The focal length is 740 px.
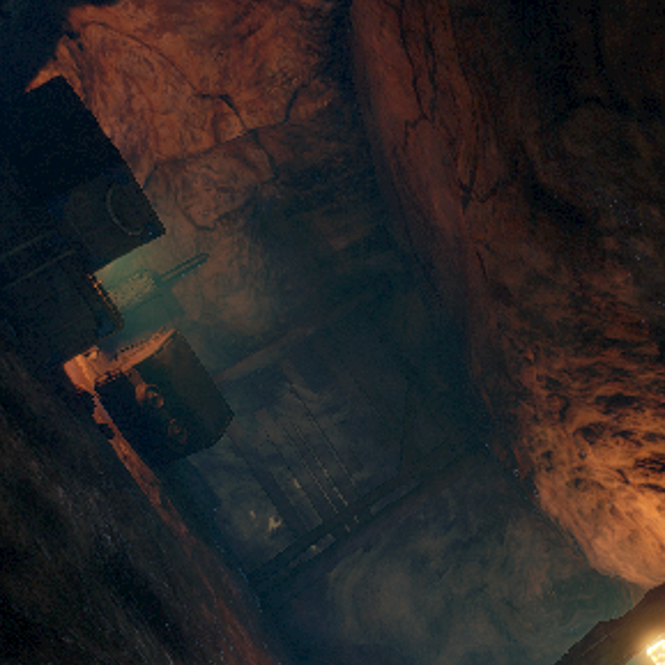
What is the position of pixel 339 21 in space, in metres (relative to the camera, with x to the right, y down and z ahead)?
(0.14, -4.03, 9.89)

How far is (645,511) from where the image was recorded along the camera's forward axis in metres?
8.64

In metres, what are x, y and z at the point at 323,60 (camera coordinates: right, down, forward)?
(-0.07, -3.72, 10.45)

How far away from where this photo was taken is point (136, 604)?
5507 millimetres

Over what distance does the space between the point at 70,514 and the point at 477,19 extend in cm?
507

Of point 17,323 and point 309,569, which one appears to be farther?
point 309,569

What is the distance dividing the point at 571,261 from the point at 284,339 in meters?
6.95

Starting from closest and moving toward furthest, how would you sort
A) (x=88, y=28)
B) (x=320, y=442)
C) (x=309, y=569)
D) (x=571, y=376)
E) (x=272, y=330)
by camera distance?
(x=571, y=376) → (x=88, y=28) → (x=309, y=569) → (x=320, y=442) → (x=272, y=330)

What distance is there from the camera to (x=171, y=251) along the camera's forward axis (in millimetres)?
13070

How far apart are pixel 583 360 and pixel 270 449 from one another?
8.05 metres

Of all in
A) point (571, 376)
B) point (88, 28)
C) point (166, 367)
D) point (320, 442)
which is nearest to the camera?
point (571, 376)

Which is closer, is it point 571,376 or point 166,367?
point 571,376

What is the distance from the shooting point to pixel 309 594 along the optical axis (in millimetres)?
12148

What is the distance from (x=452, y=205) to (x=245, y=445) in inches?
225

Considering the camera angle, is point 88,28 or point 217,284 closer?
point 88,28

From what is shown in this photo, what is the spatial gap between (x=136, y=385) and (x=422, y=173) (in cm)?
458

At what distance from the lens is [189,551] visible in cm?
856

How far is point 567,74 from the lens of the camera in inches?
208

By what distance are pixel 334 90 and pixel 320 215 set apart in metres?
2.66

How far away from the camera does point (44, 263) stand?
7.59 meters

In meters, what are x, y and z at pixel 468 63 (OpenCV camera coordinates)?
(1.27, -2.46, 6.79)

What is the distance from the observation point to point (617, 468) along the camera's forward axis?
839 cm

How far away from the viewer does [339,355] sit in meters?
14.2
